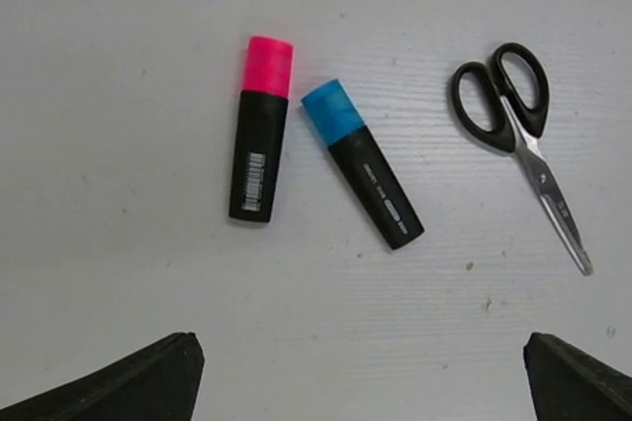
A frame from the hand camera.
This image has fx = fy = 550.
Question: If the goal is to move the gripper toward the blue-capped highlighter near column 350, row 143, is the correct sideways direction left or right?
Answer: left

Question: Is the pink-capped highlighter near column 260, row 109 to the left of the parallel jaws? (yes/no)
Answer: yes

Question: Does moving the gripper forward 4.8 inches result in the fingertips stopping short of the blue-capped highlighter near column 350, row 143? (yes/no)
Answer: yes

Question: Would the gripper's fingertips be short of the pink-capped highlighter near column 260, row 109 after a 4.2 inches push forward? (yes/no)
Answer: yes

